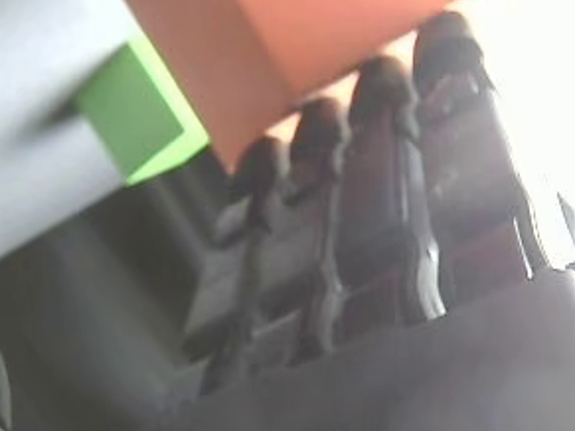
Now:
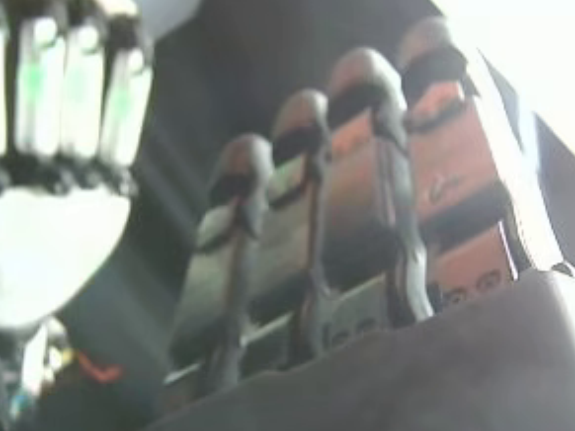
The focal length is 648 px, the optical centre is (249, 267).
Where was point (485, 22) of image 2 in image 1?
[551, 154]
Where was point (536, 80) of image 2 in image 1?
out of view
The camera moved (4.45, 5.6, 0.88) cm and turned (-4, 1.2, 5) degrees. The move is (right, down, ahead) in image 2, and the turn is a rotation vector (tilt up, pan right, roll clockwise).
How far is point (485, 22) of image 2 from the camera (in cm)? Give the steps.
Match in image 1: (551, 154)
Lens distortion: small
Corrected for the turn = (551, 154) rotated by (4, -1.2, -5) degrees = (526, 82)
Disparity in y = 82 - 22 = 60 px
Pixels from centre = 82 - 267 = -185 px
Depth = (focal length * move down - pixels from centre * move ahead) / disparity = (648 * 5.6 - (-185) * 0.88) / 60 = (3628.8 - (-162.8)) / 60 = 3791.6 / 60 = 63.2 cm
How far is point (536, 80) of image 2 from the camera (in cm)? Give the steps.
Match in image 1: out of view, so can't triangulate
Estimated depth ≈ 63.8 cm
